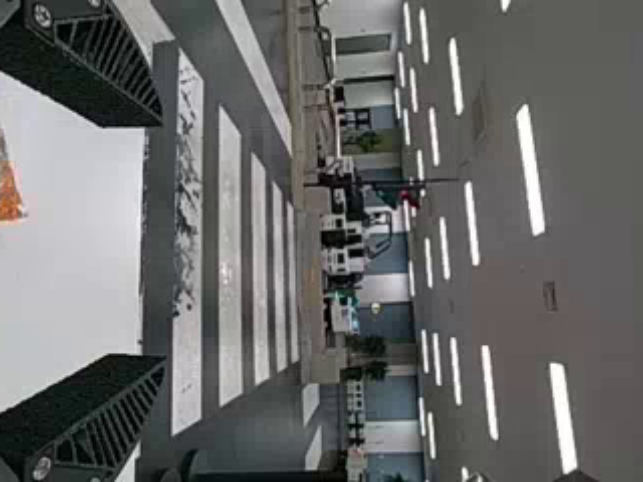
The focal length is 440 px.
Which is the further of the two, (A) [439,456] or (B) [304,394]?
(A) [439,456]

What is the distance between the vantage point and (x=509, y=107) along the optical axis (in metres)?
4.681

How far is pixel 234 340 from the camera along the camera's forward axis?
340.2cm

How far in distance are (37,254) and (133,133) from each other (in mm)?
260

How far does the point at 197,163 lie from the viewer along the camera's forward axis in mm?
2878

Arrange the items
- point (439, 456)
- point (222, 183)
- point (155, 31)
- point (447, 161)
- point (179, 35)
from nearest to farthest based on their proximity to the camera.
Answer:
point (155, 31) → point (179, 35) → point (222, 183) → point (447, 161) → point (439, 456)

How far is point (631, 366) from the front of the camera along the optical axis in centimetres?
271.7

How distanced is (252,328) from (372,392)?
420.98 inches

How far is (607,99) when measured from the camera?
2.831 m

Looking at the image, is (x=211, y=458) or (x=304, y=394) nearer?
(x=211, y=458)

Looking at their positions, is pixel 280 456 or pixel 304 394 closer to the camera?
pixel 280 456

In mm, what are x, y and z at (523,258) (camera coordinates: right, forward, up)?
(2097, 4504, -178)

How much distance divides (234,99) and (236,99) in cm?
5.1

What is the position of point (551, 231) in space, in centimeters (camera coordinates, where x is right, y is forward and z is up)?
(202.1, 380.0, 8.0)

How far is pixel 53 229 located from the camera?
448 mm

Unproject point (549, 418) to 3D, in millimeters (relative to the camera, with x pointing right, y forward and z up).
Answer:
(2140, 4054, -1673)

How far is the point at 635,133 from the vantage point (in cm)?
254.9

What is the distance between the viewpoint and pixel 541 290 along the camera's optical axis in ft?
13.356

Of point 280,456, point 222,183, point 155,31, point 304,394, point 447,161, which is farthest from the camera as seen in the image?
point 447,161

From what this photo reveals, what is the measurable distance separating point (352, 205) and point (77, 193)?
985.5 cm

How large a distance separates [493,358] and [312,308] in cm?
286.3

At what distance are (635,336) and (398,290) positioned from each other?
11530 mm

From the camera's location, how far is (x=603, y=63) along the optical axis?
284.6 cm
